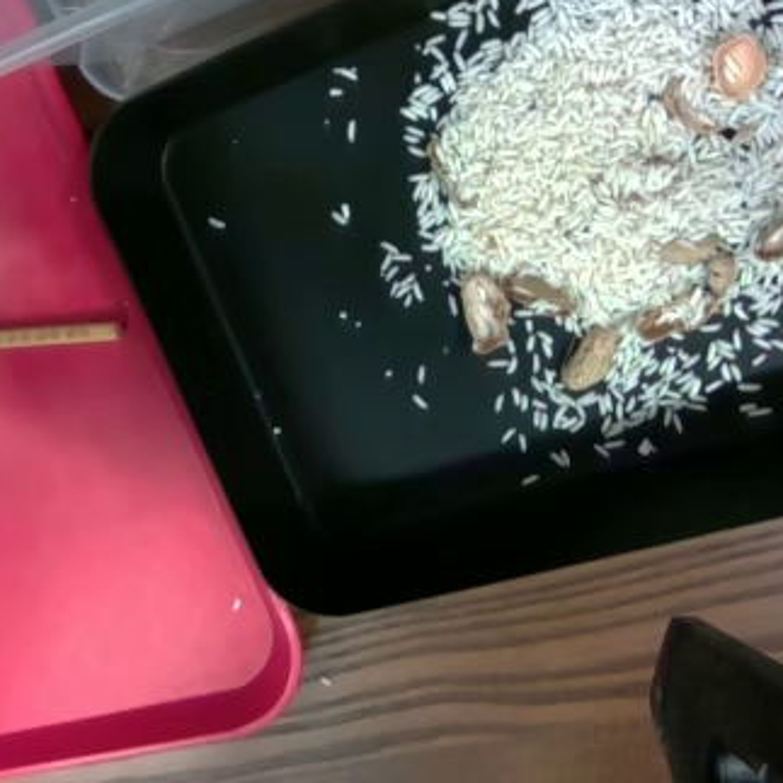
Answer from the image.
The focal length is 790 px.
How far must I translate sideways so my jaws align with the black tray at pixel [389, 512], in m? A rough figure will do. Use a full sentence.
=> The side offset from the fingertips to the black tray at pixel [389, 512] works out to 0.04 m right.
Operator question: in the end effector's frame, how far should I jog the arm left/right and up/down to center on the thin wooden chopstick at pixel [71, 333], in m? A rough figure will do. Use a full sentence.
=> To center the thin wooden chopstick at pixel [71, 333] on the tool axis, the gripper moves 0.08 m left and 0.04 m down.
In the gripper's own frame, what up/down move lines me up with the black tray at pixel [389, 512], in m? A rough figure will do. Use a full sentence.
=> The up/down move of the end effector in its own frame that lines it up with the black tray at pixel [389, 512] is 0.10 m down.
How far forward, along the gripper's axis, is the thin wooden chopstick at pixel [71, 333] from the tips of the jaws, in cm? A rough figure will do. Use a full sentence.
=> For the fingertips to be even with the thin wooden chopstick at pixel [71, 333], the arm must advance 21 cm.
